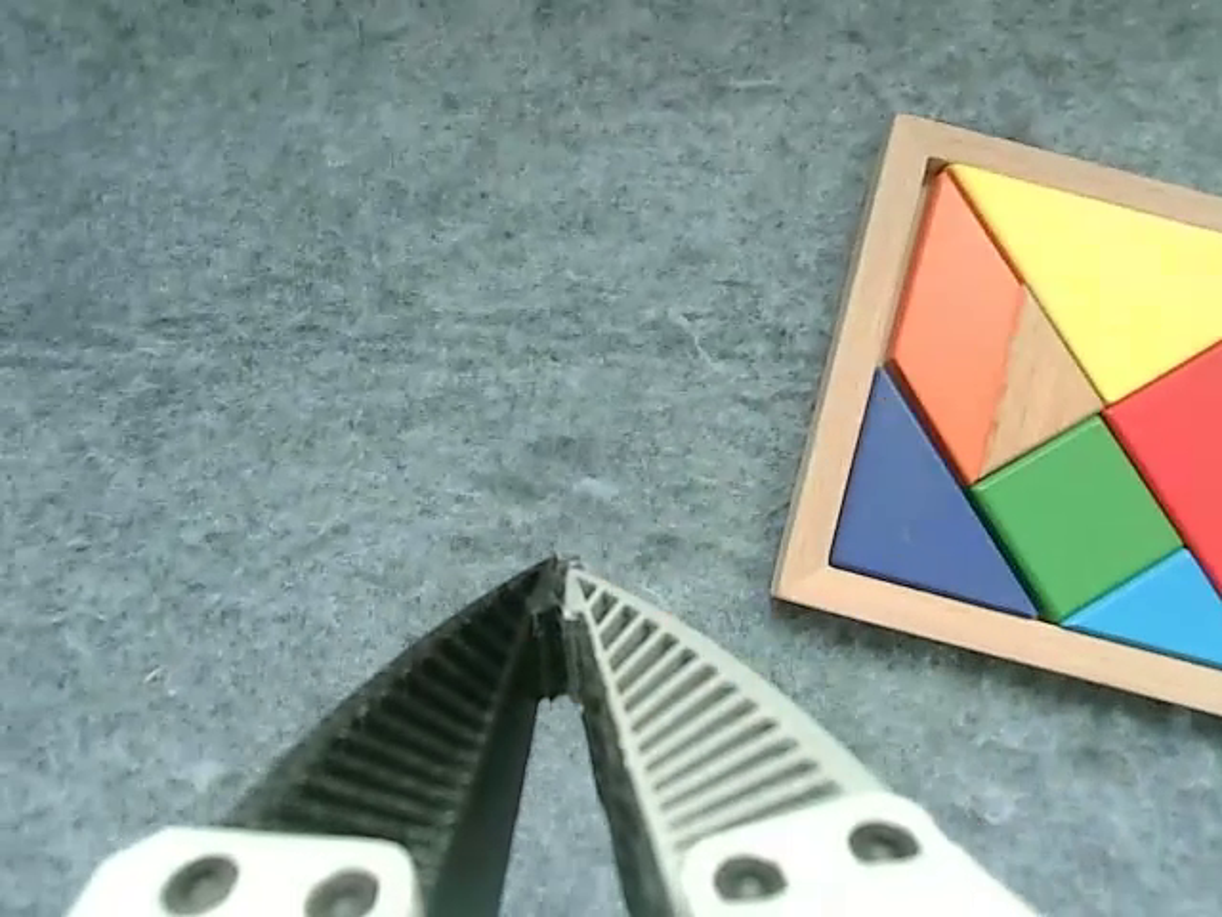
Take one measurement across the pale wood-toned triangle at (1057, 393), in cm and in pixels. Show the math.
Actual size ≈ 2.2 cm
Opposite edges: (1004, 381), (1100, 404)
Size in the image = sqrt((1100 - 1004)^2 + (404 - 381)^2) = 99 px
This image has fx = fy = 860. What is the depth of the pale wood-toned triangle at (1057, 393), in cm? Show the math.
Distance from the camera = focal length * actual size / size in the image = 860 * 2.2 / 99 = 19.1 cm
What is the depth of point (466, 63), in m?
0.217
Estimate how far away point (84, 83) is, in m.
0.214
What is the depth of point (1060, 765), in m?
0.195
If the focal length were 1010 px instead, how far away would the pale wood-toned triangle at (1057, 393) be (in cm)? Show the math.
Distance from the camera = focal length * actual size / size in the image = 1010 * 2.2 / 99 = 22.4 cm
